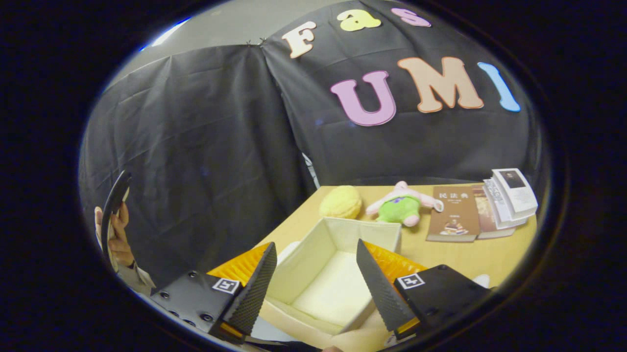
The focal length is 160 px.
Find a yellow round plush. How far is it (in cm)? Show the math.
Position in the image: (341, 201)
Opposite edges: (321, 200), (362, 203)
Size in pixels = √((362 - 321)² + (203 - 200)²) = 41 px
Actual size ≈ 15.0 cm
Distance from the camera = focal length × actual size / size in pixels = 160 × 15.0 / 41 = 58.5 cm
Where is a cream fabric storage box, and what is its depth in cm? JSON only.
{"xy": [374, 230], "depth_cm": 29.8}
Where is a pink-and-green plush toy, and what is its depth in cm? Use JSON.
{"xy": [402, 205], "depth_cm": 40.7}
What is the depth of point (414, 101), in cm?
53.9
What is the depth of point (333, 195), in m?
0.604
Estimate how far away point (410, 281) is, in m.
0.059
